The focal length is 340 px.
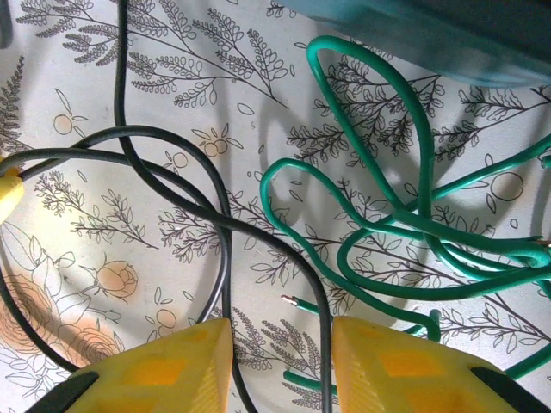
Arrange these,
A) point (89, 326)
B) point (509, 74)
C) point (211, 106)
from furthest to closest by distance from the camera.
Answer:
1. point (89, 326)
2. point (211, 106)
3. point (509, 74)

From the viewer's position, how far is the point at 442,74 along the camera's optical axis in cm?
10.0

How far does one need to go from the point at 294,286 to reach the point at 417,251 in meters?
0.044

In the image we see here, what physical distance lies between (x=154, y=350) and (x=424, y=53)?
0.107m

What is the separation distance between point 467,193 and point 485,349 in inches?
2.09

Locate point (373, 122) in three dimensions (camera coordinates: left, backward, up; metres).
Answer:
(-0.030, -0.107, 0.027)

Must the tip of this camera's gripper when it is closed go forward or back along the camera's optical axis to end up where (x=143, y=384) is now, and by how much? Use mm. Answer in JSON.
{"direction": "back", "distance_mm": 26}

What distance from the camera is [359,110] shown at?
4.21 inches

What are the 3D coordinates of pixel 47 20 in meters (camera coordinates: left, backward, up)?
(0.087, -0.125, 0.070)

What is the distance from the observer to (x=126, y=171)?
12.8 cm

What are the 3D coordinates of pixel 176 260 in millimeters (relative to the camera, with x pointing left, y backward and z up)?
(39, -130, -21)

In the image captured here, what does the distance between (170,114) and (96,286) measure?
79 mm

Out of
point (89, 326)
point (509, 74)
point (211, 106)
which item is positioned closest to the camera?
point (509, 74)

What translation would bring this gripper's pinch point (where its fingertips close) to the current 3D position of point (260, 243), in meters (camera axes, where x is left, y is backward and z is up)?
(0.008, -0.028, 0.022)

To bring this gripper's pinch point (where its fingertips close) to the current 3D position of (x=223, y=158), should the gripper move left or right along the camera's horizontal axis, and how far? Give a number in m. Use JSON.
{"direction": "left", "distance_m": 0.021}

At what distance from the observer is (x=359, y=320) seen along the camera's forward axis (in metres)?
0.086

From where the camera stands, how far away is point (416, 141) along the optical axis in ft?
0.344

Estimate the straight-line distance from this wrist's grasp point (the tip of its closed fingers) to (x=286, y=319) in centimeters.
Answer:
3.1

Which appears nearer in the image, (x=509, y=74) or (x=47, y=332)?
(x=509, y=74)

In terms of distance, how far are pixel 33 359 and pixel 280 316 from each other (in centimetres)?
12.2

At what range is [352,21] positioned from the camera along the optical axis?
10.1cm

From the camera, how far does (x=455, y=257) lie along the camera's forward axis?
0.106 metres

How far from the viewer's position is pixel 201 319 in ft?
0.429

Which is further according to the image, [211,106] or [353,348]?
[211,106]

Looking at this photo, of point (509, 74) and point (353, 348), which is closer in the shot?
point (353, 348)

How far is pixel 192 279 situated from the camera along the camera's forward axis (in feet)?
0.425

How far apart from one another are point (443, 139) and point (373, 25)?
0.041m
